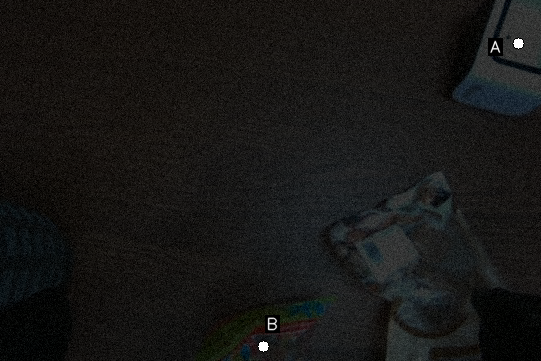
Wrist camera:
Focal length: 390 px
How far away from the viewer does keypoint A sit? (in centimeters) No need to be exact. 40
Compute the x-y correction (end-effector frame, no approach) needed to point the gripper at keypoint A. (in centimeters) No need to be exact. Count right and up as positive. [+26, +2]
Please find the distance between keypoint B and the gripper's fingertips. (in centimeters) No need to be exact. 29
